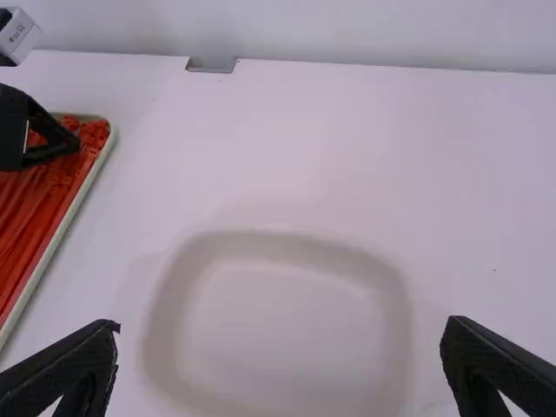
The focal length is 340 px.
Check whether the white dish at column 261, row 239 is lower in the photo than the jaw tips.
No.

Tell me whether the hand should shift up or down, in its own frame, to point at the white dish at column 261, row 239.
Down.

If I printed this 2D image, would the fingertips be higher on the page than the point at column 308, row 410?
Yes.

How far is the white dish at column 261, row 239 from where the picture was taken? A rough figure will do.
About 28 cm.

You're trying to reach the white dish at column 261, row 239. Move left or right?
Left.

